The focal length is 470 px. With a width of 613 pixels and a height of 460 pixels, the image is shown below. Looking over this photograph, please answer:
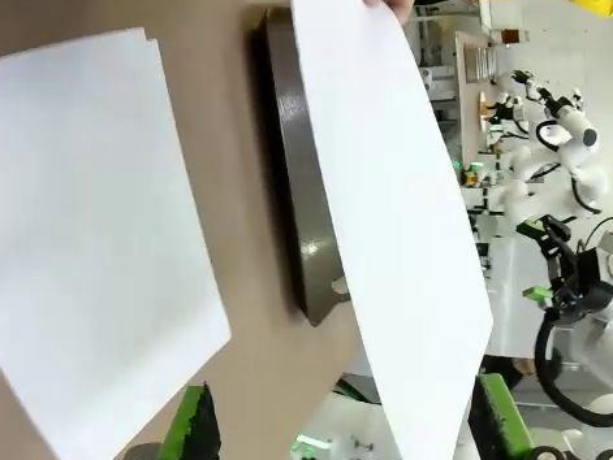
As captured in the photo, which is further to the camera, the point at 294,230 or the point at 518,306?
the point at 518,306

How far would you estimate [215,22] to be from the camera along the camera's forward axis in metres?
0.435

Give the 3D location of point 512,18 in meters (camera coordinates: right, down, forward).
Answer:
(2.116, -2.245, 4.248)

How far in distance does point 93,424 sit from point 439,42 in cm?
447.7

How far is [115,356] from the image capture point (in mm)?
338

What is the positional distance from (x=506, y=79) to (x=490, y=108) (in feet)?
5.226

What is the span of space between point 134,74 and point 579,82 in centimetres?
528.4

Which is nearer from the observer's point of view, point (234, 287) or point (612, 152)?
point (234, 287)

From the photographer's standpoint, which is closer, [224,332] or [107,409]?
[107,409]

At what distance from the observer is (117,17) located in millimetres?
327

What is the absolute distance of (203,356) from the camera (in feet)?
1.436

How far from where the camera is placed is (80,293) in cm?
31.0

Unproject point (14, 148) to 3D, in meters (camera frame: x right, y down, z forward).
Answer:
(-0.187, -0.054, 0.259)

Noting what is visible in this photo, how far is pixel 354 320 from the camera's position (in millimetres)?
793

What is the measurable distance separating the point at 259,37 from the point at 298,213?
22.0 centimetres

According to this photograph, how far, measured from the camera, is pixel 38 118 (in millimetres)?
274

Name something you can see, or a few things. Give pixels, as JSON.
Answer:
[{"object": "held sheet", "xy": [387, 211]}]

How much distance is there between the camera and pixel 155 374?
1.240ft
